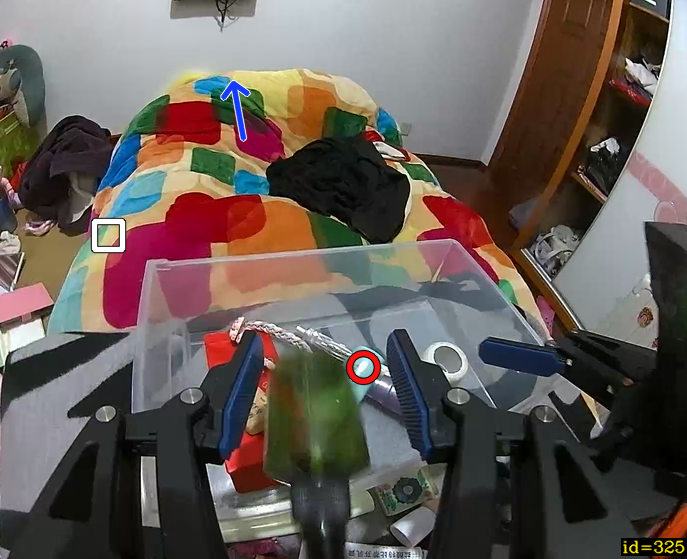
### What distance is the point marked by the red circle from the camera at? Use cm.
21.4 centimetres

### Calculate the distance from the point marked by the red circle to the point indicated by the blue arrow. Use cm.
77.0 centimetres

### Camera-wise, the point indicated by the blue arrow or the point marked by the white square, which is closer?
The point marked by the white square

